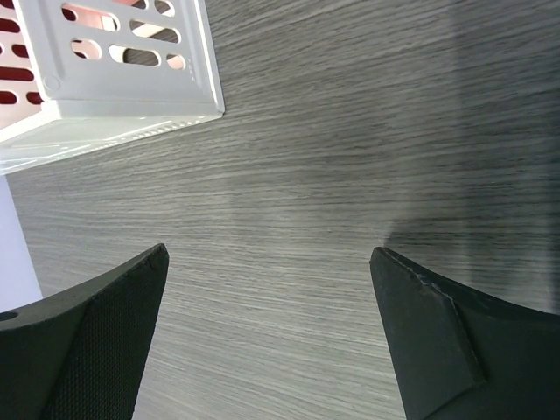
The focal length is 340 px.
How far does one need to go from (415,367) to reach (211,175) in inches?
5.79

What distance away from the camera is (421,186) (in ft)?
0.469

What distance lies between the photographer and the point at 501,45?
117 millimetres

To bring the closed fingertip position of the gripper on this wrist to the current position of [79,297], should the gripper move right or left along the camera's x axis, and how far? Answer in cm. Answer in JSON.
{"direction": "left", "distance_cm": 5.0}

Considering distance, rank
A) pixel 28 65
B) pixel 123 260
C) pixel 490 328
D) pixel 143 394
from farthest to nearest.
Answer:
pixel 143 394 > pixel 123 260 > pixel 28 65 > pixel 490 328

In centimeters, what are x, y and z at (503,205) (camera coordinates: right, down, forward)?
(8.4, -0.3, 12.9)

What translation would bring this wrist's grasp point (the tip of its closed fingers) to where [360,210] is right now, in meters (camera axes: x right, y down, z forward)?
(0.041, -0.019, 0.011)

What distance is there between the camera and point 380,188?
152mm

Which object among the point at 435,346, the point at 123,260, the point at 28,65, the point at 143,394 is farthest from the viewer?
the point at 143,394

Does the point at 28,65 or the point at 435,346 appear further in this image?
the point at 28,65

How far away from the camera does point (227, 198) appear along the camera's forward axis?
20.2cm

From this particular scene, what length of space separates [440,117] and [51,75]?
142 millimetres

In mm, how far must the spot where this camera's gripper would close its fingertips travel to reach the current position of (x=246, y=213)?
54

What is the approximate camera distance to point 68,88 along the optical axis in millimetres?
121

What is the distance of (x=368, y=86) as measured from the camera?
14.4cm

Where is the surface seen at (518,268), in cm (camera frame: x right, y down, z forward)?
(9.1, 2.2, 13.1)

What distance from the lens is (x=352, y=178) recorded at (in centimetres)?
15.8

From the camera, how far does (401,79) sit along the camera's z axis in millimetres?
137

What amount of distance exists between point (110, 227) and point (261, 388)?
0.172m

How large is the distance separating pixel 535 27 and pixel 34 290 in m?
0.502

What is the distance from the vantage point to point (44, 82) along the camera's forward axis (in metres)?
0.115

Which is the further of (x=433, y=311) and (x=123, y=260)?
(x=123, y=260)

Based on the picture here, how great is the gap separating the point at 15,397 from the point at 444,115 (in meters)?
0.149

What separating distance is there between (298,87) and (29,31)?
104 millimetres

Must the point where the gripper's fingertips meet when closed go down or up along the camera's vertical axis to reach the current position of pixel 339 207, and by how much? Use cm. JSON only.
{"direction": "up", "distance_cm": 2.0}

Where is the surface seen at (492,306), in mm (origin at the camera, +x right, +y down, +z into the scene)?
(51, 23, 82)
